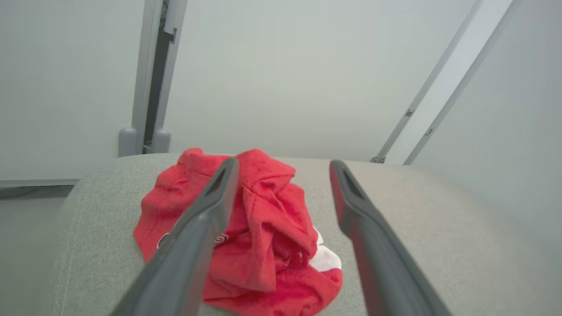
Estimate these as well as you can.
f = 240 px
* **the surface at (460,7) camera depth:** 0.898 meters.
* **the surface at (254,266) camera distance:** 0.153 meters.
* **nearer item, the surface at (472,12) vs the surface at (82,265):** The surface at (82,265).
